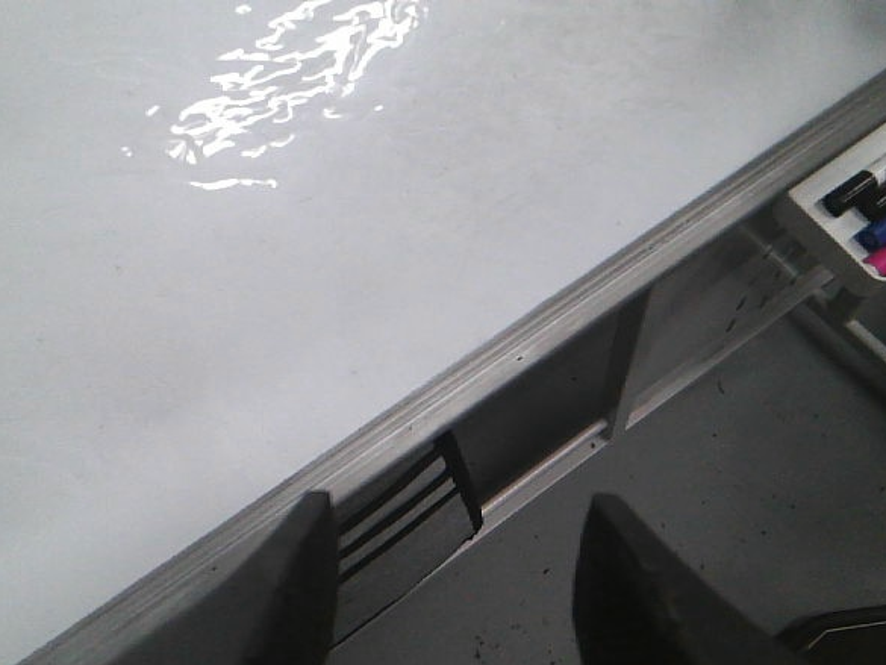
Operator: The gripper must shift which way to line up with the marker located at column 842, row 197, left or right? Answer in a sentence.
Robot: To line up with the marker located at column 842, row 197, the gripper must shift right.
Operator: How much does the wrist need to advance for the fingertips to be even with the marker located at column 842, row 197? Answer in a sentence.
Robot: Measured along the approach axis, the fingertips are short of the marker located at column 842, row 197 by 0.368 m.
